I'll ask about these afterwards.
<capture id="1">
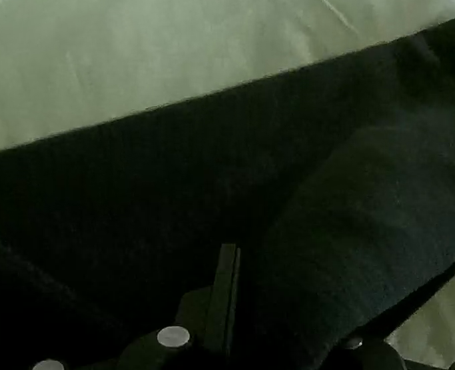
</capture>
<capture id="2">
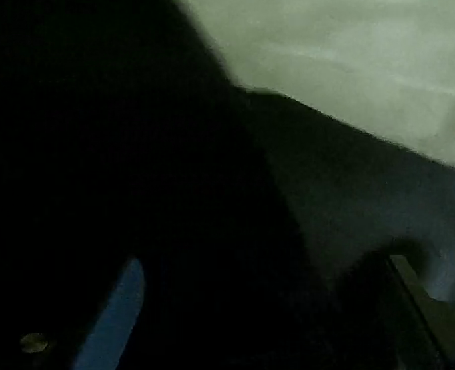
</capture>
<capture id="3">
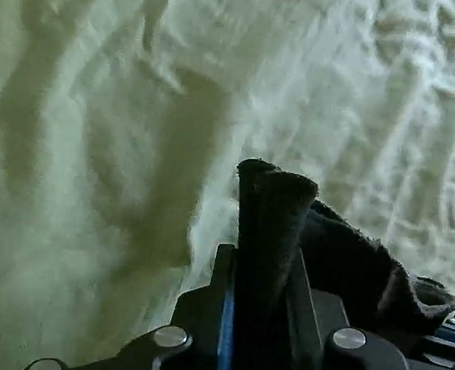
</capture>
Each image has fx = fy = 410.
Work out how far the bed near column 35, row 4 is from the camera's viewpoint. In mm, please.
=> About 138 mm
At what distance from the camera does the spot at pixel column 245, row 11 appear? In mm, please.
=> About 198 mm
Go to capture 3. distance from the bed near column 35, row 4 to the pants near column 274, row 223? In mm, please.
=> About 124 mm
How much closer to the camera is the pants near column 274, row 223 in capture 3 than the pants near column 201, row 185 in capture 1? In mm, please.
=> 81 mm
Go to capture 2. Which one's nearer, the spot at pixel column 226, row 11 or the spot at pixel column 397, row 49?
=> The spot at pixel column 226, row 11
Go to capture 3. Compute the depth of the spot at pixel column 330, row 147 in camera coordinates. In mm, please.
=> About 214 mm
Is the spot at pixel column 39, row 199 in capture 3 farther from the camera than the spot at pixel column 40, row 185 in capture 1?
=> No
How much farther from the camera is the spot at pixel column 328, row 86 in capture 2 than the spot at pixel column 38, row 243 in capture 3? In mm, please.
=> 122 mm
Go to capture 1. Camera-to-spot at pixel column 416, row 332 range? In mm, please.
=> About 193 mm
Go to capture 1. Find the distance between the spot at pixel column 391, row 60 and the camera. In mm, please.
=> About 238 mm
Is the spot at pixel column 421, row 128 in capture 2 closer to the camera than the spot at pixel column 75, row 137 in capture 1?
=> No
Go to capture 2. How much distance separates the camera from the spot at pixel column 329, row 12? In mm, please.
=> About 257 mm
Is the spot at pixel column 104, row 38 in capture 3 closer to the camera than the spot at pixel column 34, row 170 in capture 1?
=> Yes
